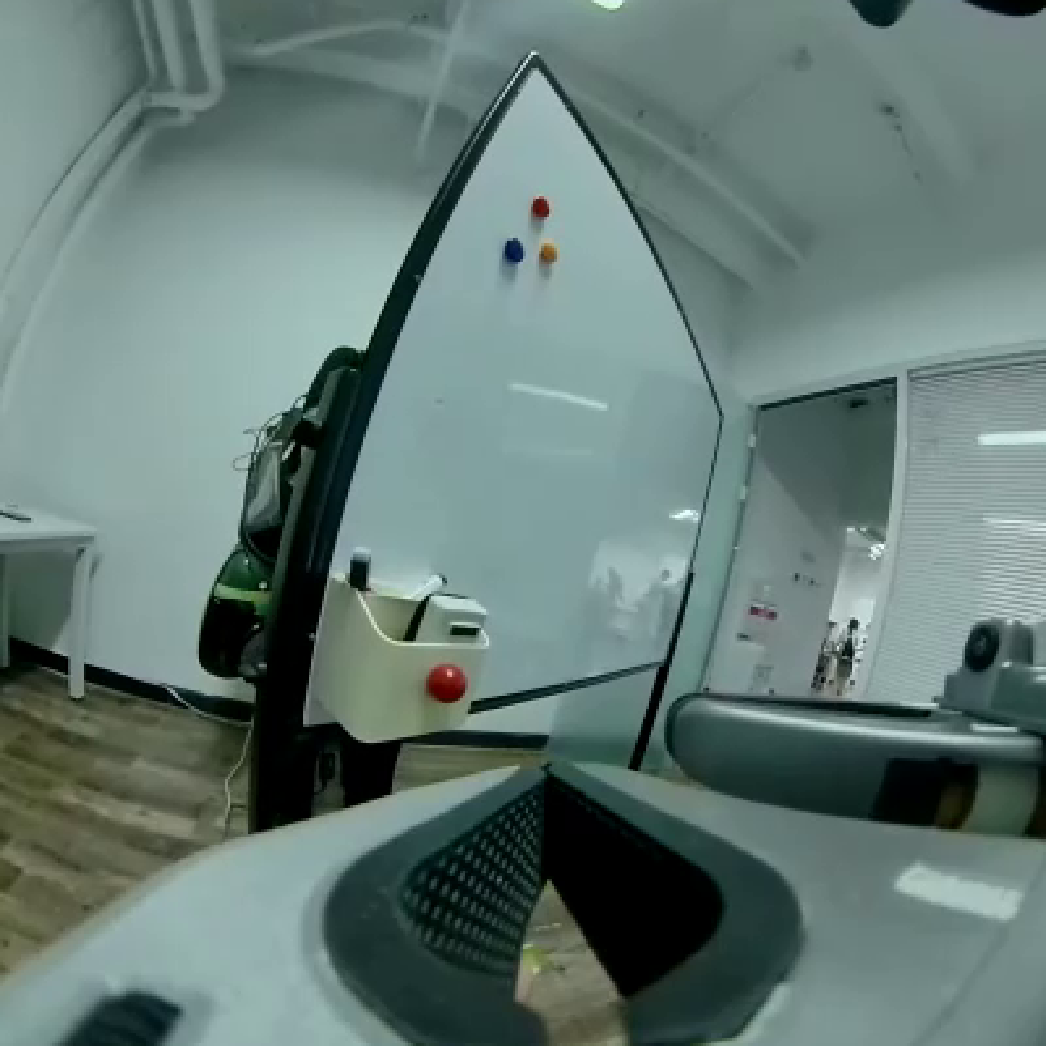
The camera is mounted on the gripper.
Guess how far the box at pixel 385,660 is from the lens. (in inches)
10.4 inches
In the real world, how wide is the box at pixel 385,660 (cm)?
14.3 centimeters
